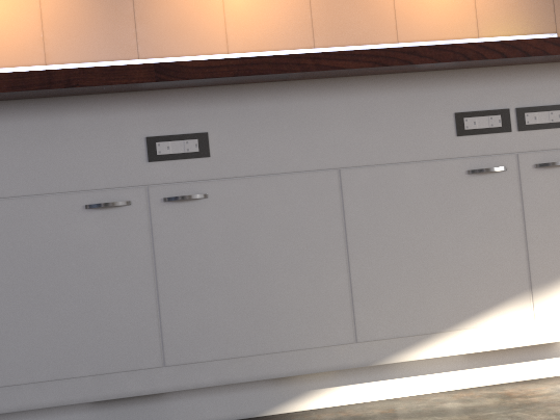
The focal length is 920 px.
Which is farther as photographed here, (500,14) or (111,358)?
(500,14)

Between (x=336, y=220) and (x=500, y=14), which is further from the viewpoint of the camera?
(x=500, y=14)

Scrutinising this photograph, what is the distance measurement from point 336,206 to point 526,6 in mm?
3308

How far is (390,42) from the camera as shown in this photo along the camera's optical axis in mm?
5272

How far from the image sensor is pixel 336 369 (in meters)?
2.52

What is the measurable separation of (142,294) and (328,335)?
1.67 feet

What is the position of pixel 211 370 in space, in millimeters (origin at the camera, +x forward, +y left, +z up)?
(2502, 180, -430)

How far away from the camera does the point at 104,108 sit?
251 cm

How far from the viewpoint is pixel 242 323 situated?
98.8 inches

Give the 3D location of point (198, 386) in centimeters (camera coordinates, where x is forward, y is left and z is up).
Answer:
(250, 21, -47)

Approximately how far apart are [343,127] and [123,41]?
2.91 meters

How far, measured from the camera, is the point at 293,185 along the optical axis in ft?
8.31

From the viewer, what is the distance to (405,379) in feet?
8.50

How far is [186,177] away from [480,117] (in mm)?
836

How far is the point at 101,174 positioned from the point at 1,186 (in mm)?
250

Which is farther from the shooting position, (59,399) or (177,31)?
(177,31)

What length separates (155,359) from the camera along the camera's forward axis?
249 centimetres

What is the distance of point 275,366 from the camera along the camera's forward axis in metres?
2.51

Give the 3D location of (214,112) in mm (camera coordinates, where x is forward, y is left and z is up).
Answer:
(2525, 174, 263)

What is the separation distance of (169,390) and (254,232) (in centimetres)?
47

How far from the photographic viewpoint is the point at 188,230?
8.23 feet
